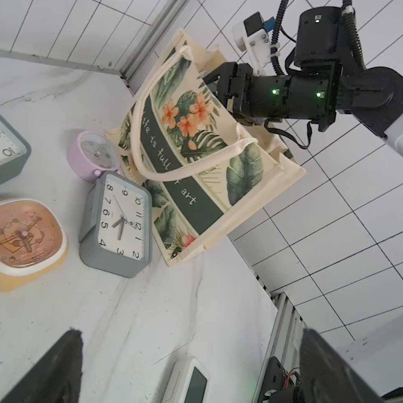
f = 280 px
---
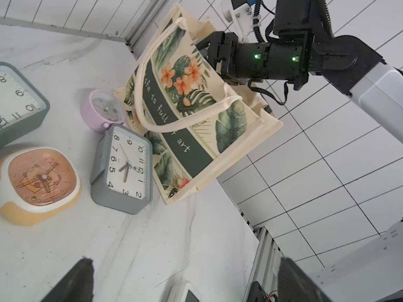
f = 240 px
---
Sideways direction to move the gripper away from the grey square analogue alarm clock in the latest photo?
right
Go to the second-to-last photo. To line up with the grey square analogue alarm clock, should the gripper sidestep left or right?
left
